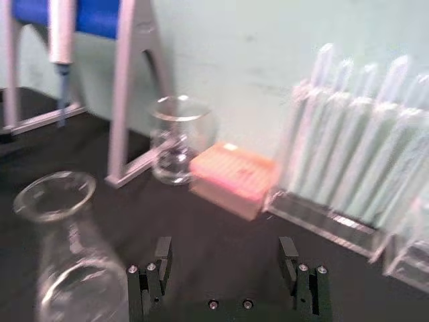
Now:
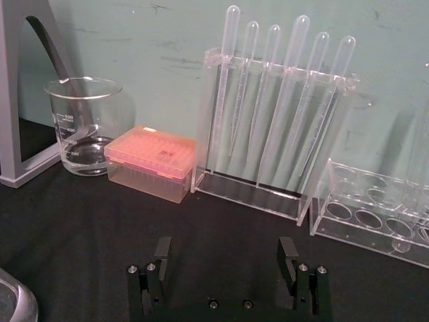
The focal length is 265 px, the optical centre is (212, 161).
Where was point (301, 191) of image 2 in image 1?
[379, 227]
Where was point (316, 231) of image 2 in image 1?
[391, 273]
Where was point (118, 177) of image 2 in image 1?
[199, 188]
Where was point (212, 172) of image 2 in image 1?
[285, 194]
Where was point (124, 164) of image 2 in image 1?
[205, 179]
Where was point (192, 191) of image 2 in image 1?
[264, 210]
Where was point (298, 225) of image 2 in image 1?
[371, 261]
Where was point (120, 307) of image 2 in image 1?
hidden
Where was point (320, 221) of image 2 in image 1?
[398, 264]
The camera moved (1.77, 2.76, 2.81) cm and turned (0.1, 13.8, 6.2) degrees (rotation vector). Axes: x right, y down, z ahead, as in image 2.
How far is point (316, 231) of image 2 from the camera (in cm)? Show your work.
Match in image 1: (391, 273)
Lens distortion: small
Without the rotation = (391, 273) rotated by (-0.1, -13.8, -6.2) degrees = (319, 246)
Disparity in y = 246 - 231 = 15 px
Pixels from centre = 246 - 161 = 85 px
Depth = (focal length * move down - pixels from centre * move ahead) / disparity = (265 * 2.76 - 85 * 2.81) / 15 = (731.4 - 238.85) / 15 = 492.55 / 15 = 32.8 cm
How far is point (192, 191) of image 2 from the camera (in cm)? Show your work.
Match in image 1: (264, 210)
Lens distortion: small
Without the rotation = (264, 210) rotated by (-0.1, -13.8, -6.2) degrees = (205, 207)
Disparity in y = 207 - 191 = 16 px
Pixels from centre = 207 - 161 = 46 px
Depth = (focal length * move down - pixels from centre * move ahead) / disparity = (265 * 2.76 - 46 * 2.81) / 16 = (731.4 - 129.26) / 16 = 602.14 / 16 = 37.6 cm
